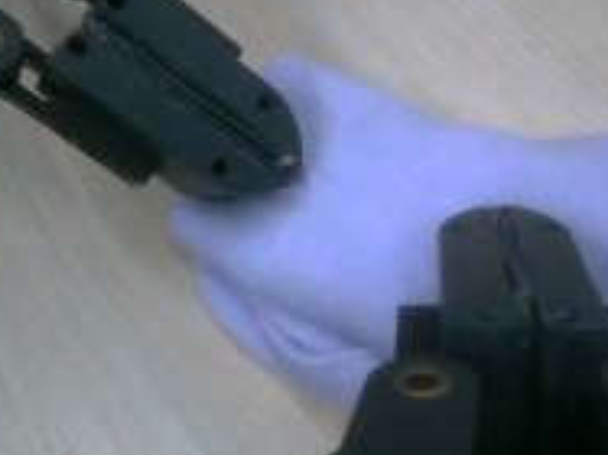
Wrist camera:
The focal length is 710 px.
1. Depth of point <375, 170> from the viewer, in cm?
~11 centimeters
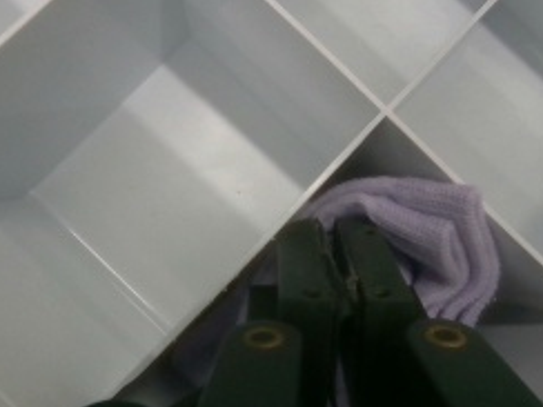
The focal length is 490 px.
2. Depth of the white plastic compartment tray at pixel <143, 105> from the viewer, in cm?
~15 centimeters
